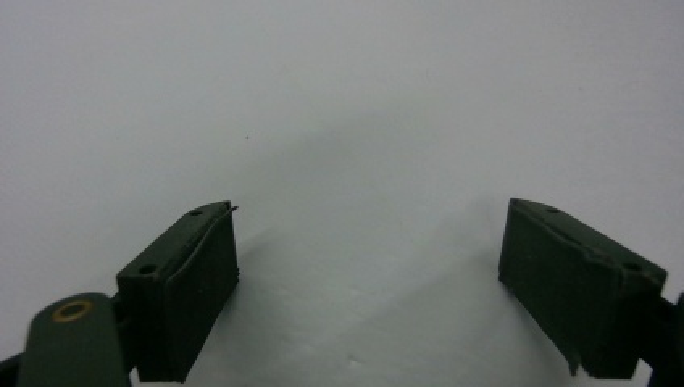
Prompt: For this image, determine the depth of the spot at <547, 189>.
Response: I'd estimate 11.6cm.

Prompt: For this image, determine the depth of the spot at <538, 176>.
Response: I'd estimate 11.9cm.

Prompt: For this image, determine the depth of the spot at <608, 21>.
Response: I'd estimate 16.3cm.

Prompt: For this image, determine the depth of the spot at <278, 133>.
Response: I'd estimate 12.8cm.

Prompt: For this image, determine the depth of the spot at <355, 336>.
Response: I'd estimate 9.3cm.

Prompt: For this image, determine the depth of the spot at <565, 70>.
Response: I'd estimate 14.6cm.

